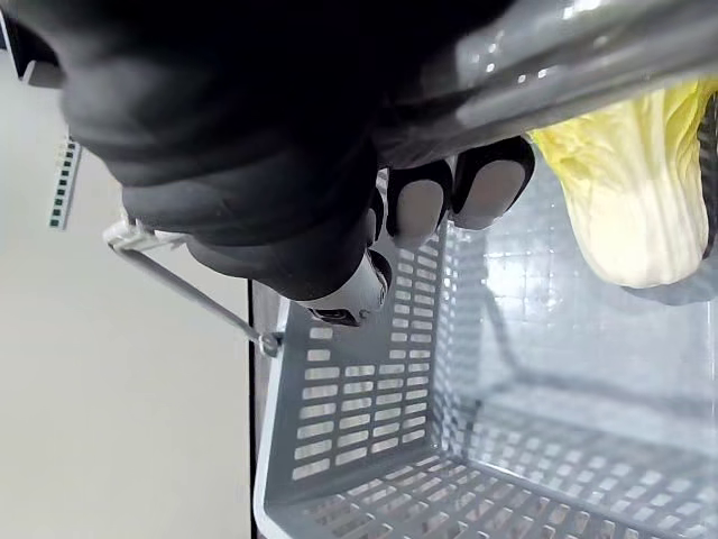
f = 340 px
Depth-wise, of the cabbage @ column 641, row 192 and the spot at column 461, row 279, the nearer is the cabbage @ column 641, row 192.
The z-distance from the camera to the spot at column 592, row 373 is 25.9 cm.
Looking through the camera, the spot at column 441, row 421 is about 33.8 cm away.
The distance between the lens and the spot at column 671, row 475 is 21.5 cm.
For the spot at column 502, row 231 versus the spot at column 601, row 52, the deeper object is the spot at column 502, row 231.
